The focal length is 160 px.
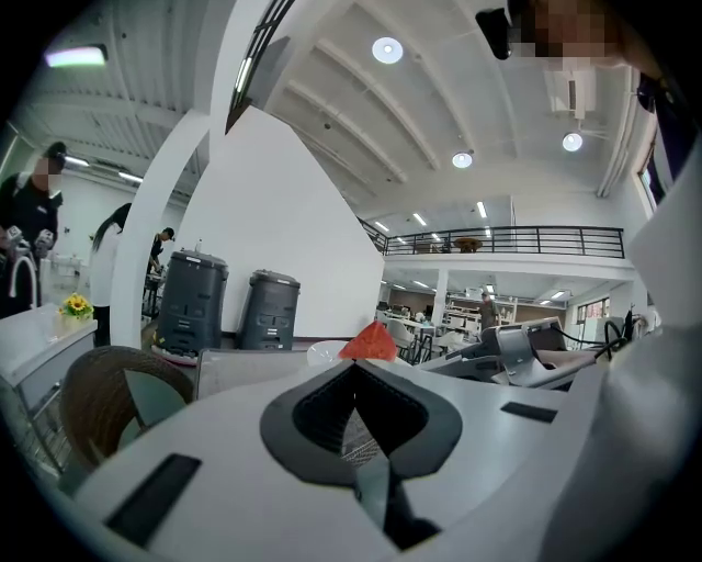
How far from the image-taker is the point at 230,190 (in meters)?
1.786

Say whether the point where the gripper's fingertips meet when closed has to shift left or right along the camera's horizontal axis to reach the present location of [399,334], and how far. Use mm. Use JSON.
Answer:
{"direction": "right", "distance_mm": 667}

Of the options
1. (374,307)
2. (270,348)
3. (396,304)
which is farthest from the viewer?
(396,304)

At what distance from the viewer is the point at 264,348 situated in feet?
5.238

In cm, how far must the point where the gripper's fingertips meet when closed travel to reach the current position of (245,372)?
62.7

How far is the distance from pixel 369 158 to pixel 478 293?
5.919 m

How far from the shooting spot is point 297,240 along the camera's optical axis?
8.369 feet

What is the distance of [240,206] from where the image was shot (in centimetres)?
191.2

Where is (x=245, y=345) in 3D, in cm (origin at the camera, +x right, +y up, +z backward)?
(-114.1, -68.3, -150.8)

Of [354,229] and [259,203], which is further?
[354,229]

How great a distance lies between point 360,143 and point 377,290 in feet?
16.684

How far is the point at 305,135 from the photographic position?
457.1 cm

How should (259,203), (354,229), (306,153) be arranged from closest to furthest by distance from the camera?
(259,203)
(306,153)
(354,229)

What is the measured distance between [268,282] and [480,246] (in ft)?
18.154

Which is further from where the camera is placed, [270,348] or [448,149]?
[448,149]

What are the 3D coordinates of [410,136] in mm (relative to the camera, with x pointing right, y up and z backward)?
(1866, 4681, -4215)

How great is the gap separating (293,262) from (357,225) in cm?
160.9

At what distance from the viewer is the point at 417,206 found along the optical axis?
572.6 centimetres

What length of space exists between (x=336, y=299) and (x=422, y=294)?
17.676 ft

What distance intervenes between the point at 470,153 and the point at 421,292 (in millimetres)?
5676

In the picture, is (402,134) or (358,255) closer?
(358,255)

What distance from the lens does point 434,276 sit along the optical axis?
5620 millimetres

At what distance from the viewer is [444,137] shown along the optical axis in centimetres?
379.8

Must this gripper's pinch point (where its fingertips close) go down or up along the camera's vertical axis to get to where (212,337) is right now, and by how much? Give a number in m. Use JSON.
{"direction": "down", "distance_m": 0.499}

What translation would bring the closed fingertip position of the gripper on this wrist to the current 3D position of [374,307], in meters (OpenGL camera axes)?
(0.516, -0.614, -3.894)

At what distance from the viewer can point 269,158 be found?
2.059 metres

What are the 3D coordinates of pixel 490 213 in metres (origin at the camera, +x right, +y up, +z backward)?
(5.543, 2.713, -5.279)
